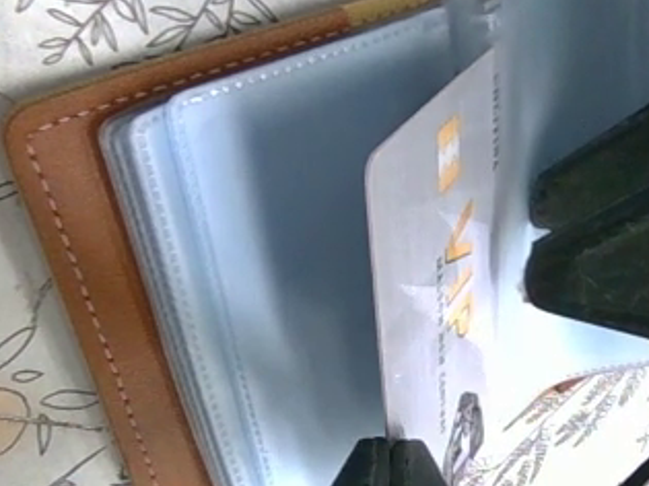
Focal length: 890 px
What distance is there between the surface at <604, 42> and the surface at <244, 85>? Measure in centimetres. 8.3 centimetres.
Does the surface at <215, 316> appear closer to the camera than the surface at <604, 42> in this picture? Yes.
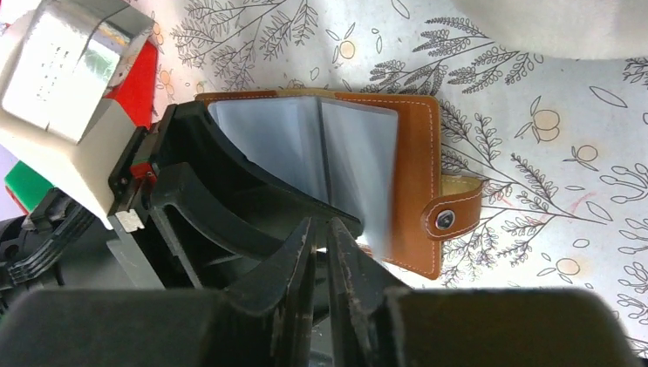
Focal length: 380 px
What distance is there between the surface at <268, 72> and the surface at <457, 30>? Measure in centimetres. 11.7 centimetres.
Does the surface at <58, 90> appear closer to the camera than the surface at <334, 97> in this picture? Yes.
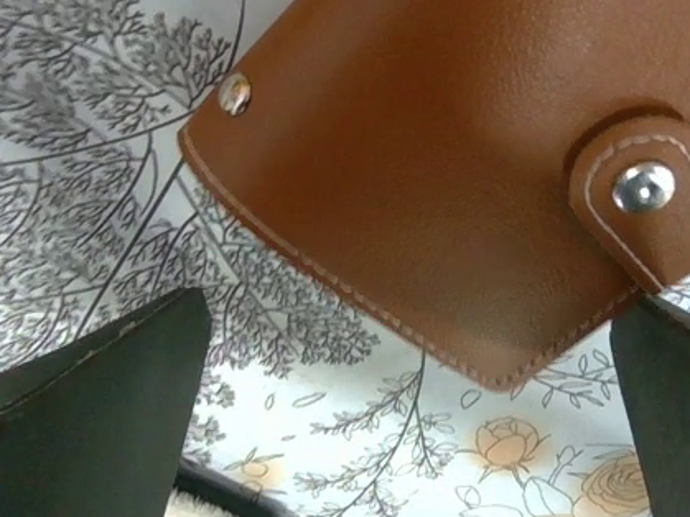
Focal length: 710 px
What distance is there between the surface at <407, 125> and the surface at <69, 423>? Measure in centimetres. 6.2 centimetres.
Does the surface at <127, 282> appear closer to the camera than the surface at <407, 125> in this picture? No.
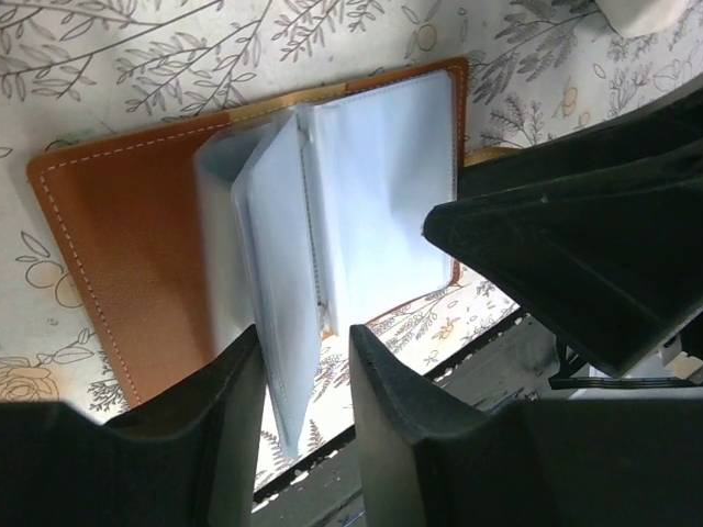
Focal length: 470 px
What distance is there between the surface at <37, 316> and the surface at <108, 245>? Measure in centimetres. 3.1 centimetres.
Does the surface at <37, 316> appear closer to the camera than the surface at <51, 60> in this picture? No.
